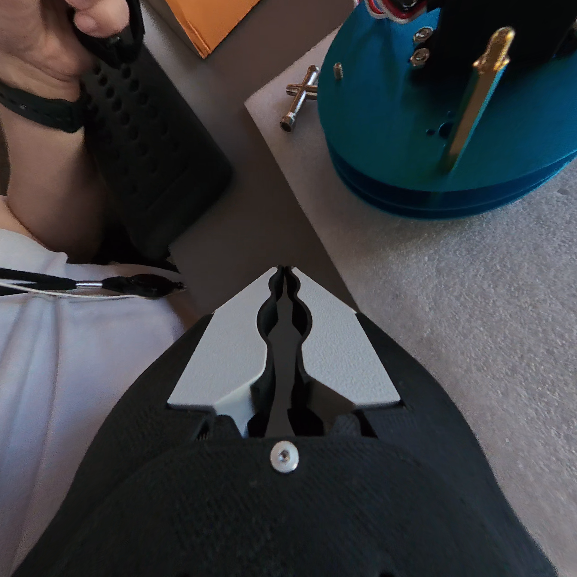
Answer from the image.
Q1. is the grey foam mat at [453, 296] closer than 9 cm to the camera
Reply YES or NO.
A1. NO

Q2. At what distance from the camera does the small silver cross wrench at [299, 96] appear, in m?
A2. 0.163

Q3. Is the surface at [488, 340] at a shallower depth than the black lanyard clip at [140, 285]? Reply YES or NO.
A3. YES

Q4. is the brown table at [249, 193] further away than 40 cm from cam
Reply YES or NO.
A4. NO

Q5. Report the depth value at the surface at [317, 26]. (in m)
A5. 0.182

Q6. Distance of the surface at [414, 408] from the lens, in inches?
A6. 2.5

